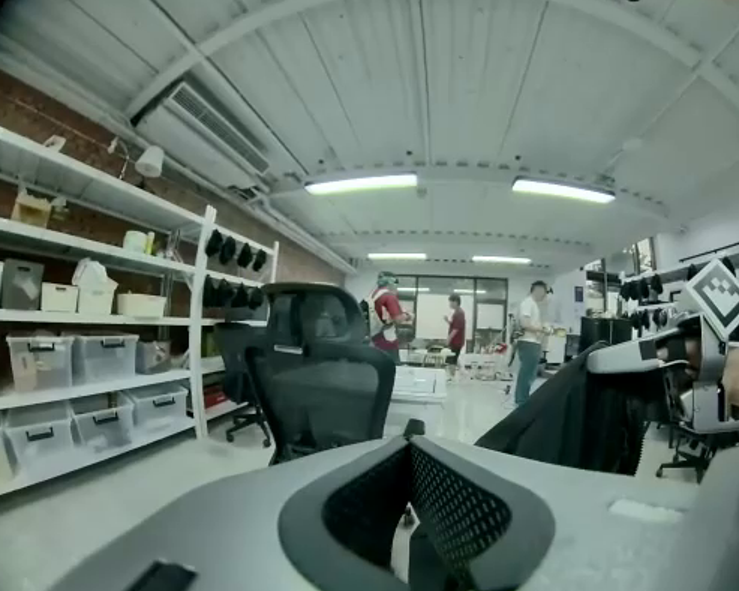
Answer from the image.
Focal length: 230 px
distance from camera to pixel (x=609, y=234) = 2793 millimeters
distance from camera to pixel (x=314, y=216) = 4197 millimeters
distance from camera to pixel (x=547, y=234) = 3527 millimeters
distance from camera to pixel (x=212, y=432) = 1735 millimeters
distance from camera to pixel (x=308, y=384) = 623 millimeters
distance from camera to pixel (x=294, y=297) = 572 millimeters
